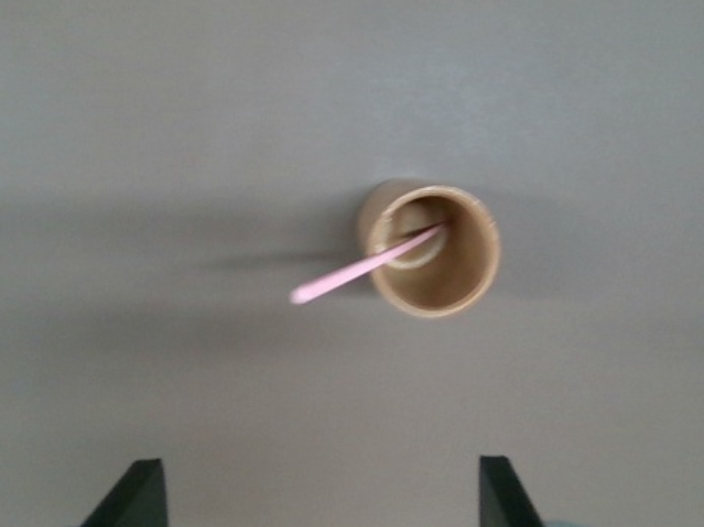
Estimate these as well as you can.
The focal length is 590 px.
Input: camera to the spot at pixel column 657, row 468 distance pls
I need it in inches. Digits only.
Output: 20.4
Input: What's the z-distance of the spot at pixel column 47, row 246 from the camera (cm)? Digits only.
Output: 46.6
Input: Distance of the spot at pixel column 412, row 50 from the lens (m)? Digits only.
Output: 0.445
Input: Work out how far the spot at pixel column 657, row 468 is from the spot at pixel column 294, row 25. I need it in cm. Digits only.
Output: 48.8
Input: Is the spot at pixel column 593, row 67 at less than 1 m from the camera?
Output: yes
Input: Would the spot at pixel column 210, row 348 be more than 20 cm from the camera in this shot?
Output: yes
